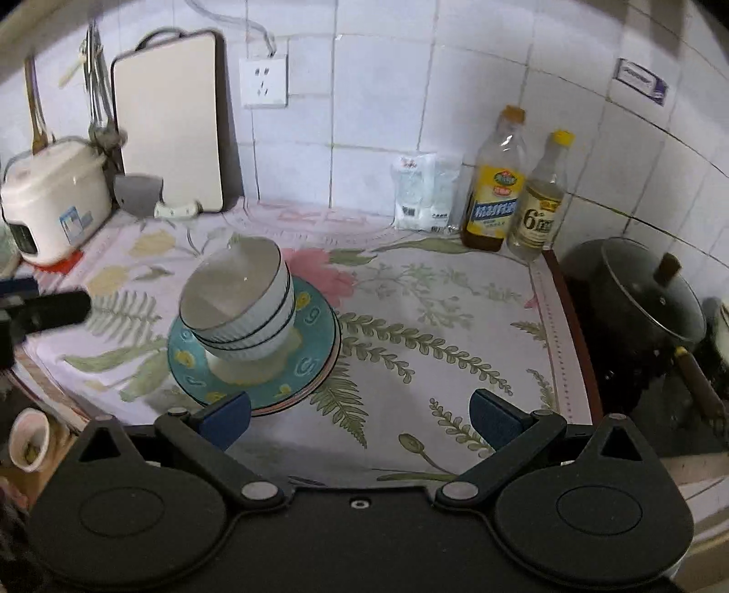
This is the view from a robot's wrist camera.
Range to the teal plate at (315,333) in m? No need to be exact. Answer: roughly 0.38m
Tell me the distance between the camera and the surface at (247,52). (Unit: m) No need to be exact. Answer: roughly 0.41m
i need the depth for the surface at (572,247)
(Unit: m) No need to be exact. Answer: roughly 0.58m
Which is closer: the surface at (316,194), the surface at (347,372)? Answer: the surface at (347,372)
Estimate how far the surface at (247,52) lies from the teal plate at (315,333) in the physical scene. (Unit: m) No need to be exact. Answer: roughly 0.48m
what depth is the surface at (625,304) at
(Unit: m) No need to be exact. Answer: roughly 0.37m
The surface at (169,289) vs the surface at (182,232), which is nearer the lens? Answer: the surface at (169,289)
